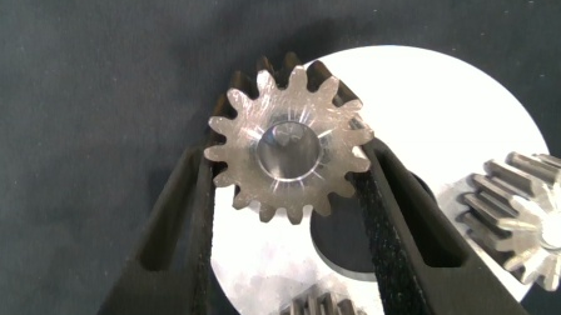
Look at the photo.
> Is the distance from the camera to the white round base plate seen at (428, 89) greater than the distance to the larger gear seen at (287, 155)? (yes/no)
yes
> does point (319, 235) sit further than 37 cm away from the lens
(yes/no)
no
